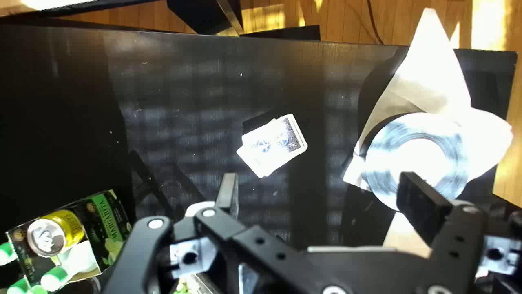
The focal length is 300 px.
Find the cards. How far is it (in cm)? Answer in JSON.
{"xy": [271, 147], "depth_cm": 51.0}
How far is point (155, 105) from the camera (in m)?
0.522
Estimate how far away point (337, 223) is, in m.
0.523
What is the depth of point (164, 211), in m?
0.545
